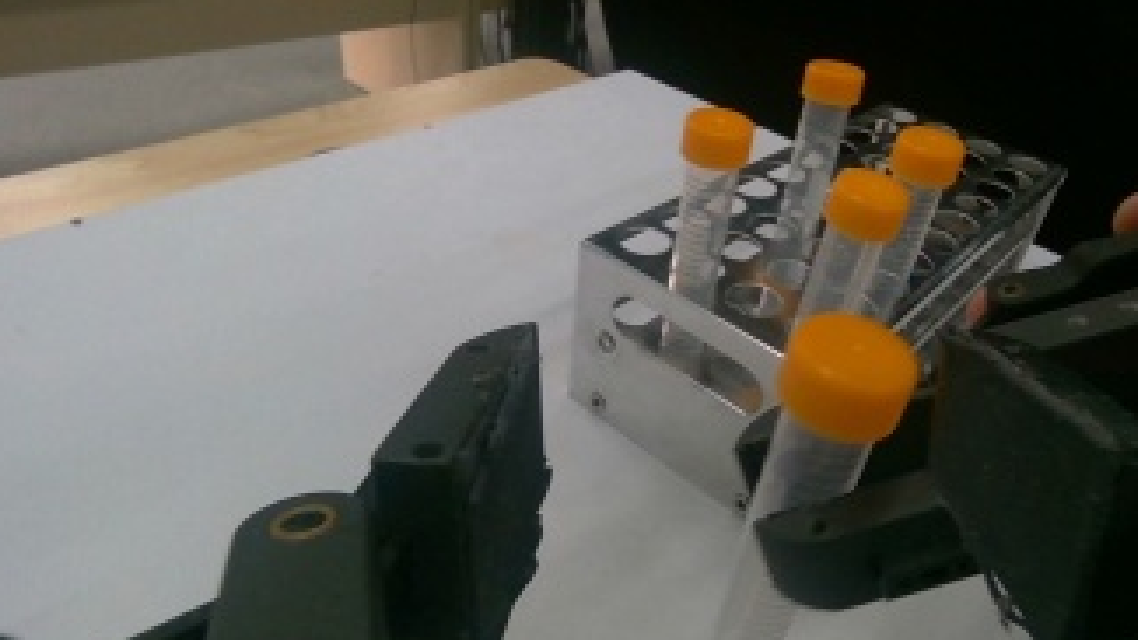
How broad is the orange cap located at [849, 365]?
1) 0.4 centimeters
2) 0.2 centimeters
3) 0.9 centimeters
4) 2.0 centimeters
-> 4) 2.0 centimeters
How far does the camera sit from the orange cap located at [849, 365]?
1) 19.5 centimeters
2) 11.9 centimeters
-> 2) 11.9 centimeters
